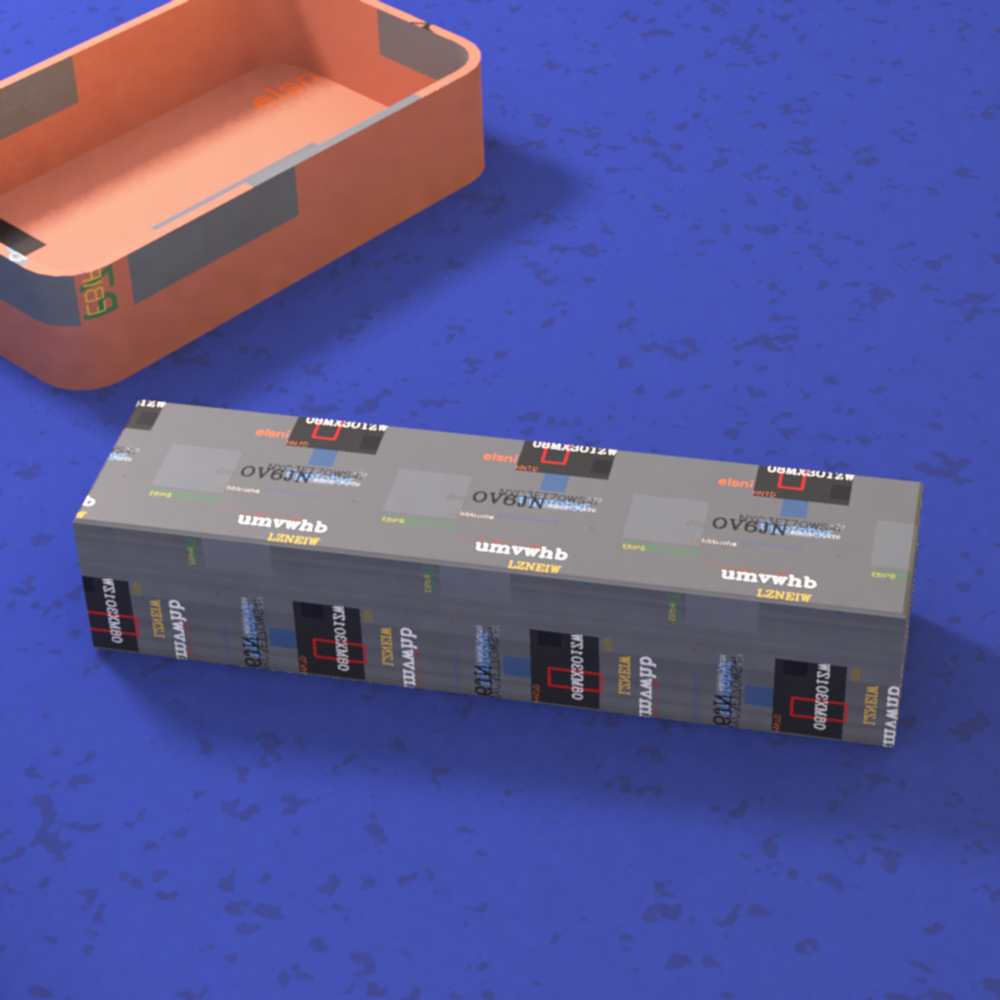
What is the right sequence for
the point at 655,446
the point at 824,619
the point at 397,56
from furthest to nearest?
the point at 397,56
the point at 655,446
the point at 824,619

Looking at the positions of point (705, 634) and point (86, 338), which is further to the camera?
point (86, 338)

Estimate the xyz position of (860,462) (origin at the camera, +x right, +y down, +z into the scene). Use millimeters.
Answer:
(86, -9, 605)

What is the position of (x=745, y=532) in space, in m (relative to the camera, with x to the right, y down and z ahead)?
(0.051, 0.007, 0.527)

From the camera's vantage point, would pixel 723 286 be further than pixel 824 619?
Yes

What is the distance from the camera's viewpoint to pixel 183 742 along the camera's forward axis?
53.6cm

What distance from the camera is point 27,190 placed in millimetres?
709

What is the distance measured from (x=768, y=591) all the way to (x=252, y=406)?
17.1 cm

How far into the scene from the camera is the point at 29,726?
1.774 ft

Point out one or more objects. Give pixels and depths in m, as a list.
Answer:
- box [506,569]: 0.520 m

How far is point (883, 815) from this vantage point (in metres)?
0.513

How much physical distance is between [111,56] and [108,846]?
11.18 inches

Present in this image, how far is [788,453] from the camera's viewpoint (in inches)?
23.97

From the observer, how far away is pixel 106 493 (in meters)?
0.543

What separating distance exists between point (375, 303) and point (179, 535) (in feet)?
0.487

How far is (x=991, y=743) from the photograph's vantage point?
52.9cm

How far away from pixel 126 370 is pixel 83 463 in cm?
3.6

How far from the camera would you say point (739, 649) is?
520 millimetres
